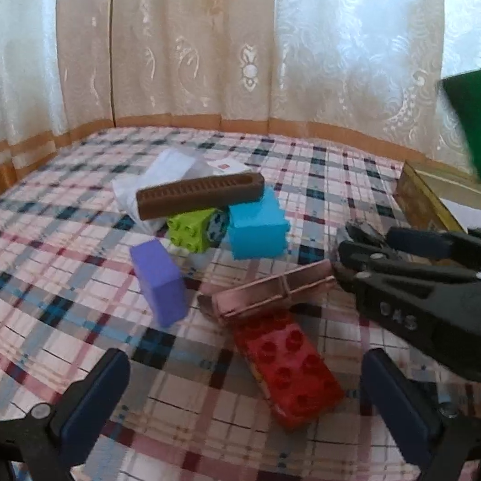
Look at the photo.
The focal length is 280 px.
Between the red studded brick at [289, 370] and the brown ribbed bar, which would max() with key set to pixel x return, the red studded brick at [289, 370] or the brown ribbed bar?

the red studded brick

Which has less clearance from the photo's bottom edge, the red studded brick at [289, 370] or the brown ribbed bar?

the red studded brick

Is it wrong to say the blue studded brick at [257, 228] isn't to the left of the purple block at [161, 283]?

no

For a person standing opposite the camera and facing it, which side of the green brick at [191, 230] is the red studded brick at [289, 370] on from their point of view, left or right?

left

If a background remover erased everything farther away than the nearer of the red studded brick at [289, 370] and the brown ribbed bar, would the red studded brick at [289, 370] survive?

yes

